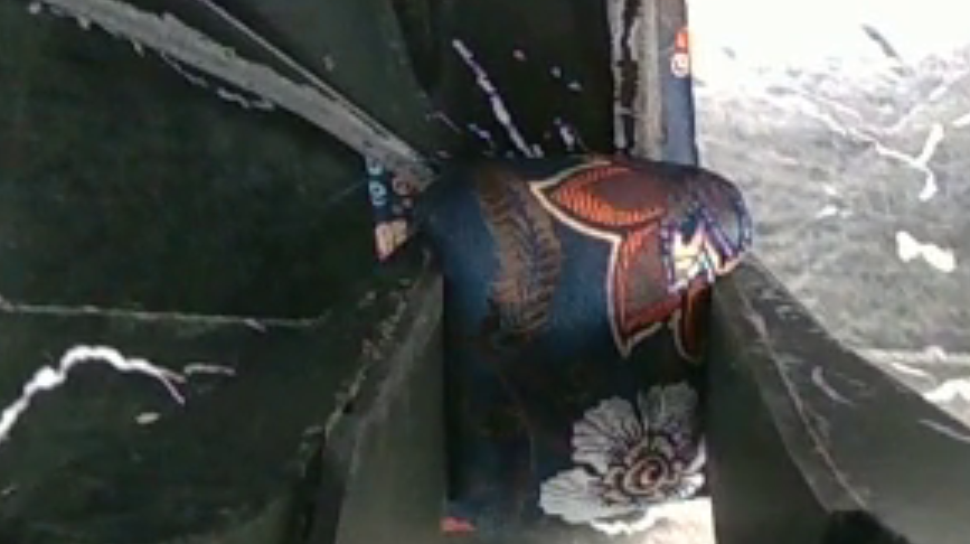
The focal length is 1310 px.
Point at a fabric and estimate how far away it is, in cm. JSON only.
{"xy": [582, 256], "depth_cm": 12.8}
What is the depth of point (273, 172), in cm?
16.0
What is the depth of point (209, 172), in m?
0.159
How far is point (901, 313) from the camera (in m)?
0.173
